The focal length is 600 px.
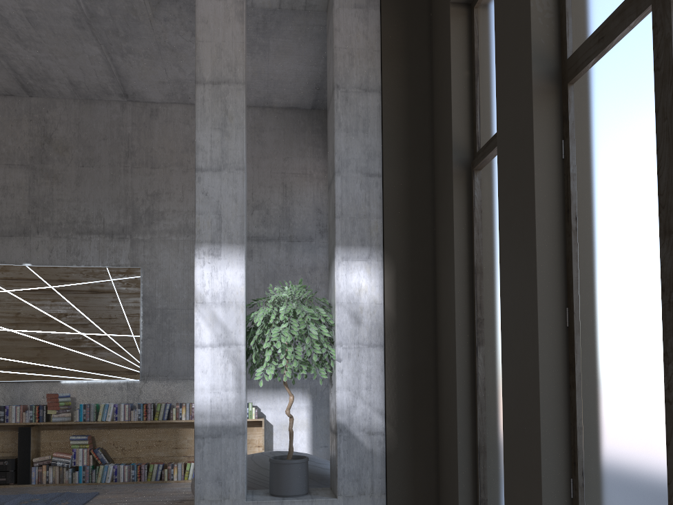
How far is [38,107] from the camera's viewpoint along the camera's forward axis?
8471 mm

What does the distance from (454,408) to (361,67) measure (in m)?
2.97

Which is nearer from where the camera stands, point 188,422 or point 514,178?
point 514,178

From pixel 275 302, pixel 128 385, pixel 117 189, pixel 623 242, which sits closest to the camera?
pixel 623 242

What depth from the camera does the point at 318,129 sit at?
891cm

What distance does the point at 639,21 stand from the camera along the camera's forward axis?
2874mm

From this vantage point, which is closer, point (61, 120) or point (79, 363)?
point (79, 363)

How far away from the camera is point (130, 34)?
278 inches

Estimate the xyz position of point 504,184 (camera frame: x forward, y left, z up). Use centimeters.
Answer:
(378, -102, 40)

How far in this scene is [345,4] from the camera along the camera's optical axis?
5524 millimetres

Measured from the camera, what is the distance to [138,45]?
287 inches

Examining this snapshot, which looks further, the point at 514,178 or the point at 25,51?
the point at 25,51

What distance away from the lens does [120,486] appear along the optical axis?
7.21 metres

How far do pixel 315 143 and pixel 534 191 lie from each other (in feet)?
19.0

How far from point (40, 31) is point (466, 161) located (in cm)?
502

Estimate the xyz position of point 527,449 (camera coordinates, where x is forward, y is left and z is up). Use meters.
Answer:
(3.23, -1.06, -1.08)

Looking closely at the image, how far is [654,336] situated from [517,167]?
4.49 feet

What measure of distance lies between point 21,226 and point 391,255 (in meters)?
5.53

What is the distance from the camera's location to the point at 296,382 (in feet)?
26.8

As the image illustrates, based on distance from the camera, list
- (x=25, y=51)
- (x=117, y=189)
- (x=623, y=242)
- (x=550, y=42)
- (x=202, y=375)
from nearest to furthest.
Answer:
(x=623, y=242) → (x=550, y=42) → (x=202, y=375) → (x=25, y=51) → (x=117, y=189)

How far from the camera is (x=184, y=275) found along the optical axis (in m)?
8.26

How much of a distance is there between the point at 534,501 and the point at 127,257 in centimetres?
655

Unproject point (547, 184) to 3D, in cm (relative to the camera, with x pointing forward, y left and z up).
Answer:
(338, -114, 36)
